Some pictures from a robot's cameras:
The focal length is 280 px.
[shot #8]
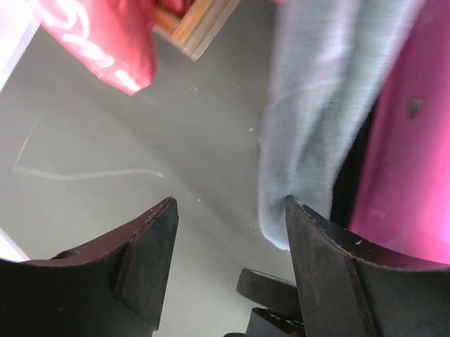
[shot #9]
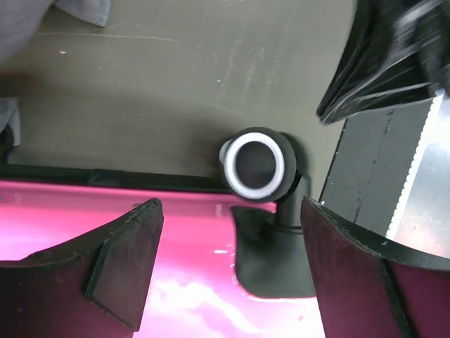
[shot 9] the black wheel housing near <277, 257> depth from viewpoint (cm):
18.1
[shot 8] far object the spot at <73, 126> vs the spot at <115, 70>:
spot at <73, 126>
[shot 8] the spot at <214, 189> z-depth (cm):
33.1
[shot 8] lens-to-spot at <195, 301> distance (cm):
34.3
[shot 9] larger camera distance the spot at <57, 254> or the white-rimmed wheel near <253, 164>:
white-rimmed wheel near <253, 164>
